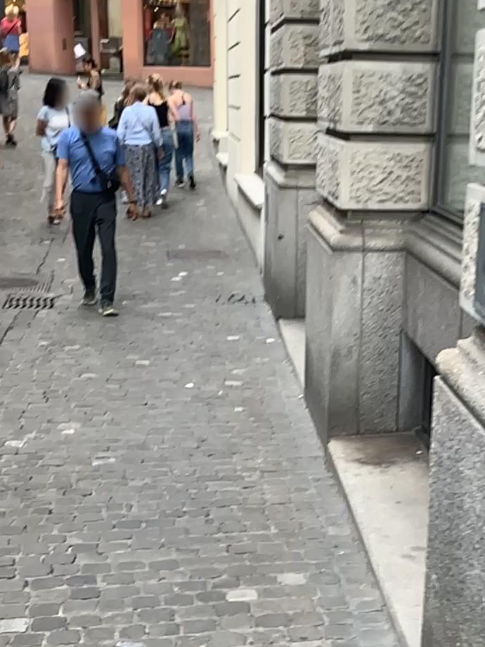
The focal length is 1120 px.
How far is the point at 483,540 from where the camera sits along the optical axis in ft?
7.08

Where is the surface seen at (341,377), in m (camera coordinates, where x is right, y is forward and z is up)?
(0.43, 4.89, -0.24)

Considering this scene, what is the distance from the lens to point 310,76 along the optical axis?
199 inches

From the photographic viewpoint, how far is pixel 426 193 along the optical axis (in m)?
4.85

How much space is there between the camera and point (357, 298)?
189 inches

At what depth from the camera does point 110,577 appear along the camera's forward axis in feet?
11.6

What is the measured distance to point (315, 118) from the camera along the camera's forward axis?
4942 millimetres

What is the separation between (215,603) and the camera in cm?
333

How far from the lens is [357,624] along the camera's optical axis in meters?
3.16

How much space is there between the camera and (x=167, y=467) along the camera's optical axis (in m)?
4.60
